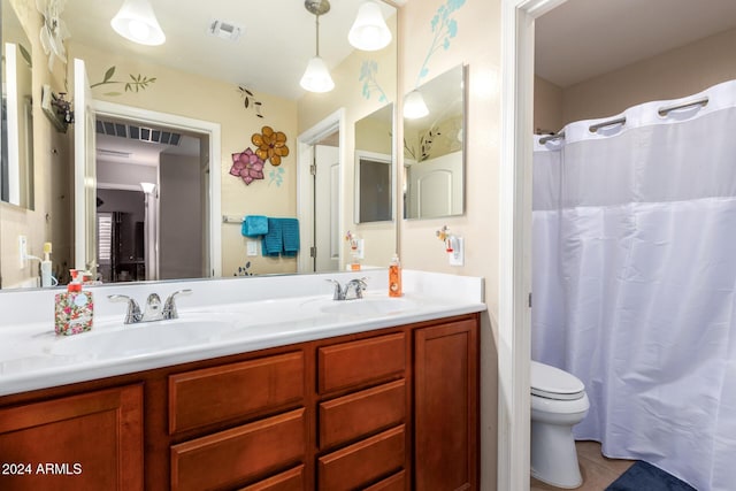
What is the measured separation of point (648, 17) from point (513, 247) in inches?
69.7

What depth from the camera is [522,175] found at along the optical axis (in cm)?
132

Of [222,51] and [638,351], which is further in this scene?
[638,351]

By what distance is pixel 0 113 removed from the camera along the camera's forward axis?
0.98m

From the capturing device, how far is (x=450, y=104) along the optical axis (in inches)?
61.4

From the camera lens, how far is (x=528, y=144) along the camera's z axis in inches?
52.5

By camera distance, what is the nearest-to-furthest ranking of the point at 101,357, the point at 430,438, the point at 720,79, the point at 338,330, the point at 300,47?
the point at 101,357
the point at 338,330
the point at 430,438
the point at 300,47
the point at 720,79

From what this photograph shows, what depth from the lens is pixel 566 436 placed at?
5.36ft

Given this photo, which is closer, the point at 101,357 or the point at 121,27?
the point at 101,357

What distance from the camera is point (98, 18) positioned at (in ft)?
3.85

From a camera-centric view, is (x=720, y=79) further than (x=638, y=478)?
Yes

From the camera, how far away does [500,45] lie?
1347mm

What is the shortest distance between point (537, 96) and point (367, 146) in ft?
5.38

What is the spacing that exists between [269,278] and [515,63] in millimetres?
1279

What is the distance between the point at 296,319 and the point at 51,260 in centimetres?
79

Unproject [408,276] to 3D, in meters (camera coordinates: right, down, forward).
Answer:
(0.21, 0.16, 1.78)

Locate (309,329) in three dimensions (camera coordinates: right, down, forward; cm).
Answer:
(-16, 24, 99)

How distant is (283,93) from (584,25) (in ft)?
5.98

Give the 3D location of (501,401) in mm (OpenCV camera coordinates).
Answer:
(519, 606, 1360)

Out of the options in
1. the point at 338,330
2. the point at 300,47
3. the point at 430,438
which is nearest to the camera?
the point at 338,330

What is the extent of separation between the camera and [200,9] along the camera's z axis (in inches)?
53.3

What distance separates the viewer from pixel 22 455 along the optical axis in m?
0.65

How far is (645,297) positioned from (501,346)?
40.6 inches
